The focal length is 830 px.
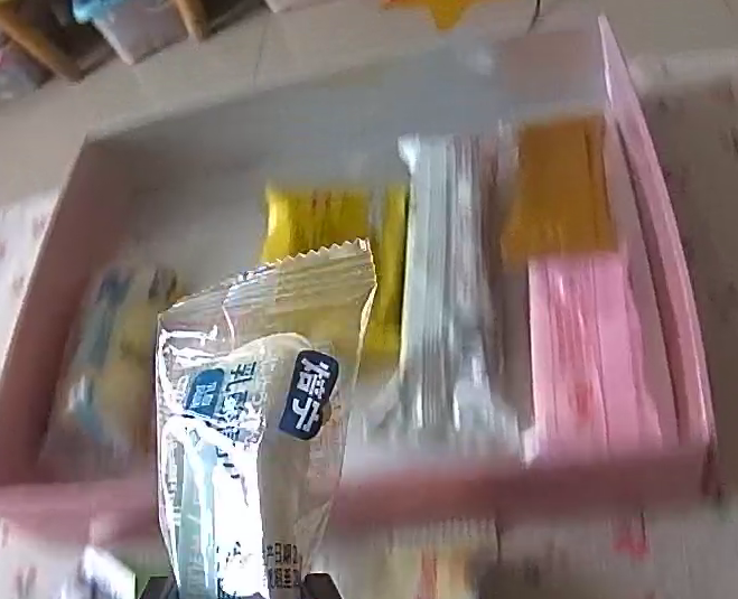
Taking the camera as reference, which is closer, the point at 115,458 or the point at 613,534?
the point at 613,534

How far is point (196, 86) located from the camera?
1.074 metres

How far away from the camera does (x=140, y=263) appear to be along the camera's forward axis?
1.162 feet

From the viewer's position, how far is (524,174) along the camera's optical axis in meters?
0.312

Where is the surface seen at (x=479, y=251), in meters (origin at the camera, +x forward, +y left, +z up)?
(0.290, -0.039, 0.017)

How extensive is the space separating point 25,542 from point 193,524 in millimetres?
216

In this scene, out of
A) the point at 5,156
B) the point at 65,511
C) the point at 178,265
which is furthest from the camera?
the point at 5,156

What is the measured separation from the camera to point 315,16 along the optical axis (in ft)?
3.539

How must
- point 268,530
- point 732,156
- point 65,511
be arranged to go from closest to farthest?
point 268,530, point 65,511, point 732,156

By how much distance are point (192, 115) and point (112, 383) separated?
13.6 cm

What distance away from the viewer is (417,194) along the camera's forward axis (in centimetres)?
31.7

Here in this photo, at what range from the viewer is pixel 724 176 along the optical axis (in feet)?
1.029

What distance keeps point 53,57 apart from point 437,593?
1152 mm

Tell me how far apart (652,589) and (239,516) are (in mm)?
155

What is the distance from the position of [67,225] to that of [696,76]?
0.291 meters

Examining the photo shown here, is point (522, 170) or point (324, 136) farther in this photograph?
point (324, 136)

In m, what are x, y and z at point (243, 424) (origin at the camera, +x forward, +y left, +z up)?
(0.135, 0.021, -0.021)

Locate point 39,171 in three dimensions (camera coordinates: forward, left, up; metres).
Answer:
(1.089, 0.450, 0.185)

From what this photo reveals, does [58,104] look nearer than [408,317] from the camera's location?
No

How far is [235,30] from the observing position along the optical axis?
44.39 inches

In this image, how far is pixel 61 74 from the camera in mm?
1186

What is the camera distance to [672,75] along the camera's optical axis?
1.163ft

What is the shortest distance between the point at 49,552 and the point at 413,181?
0.671ft
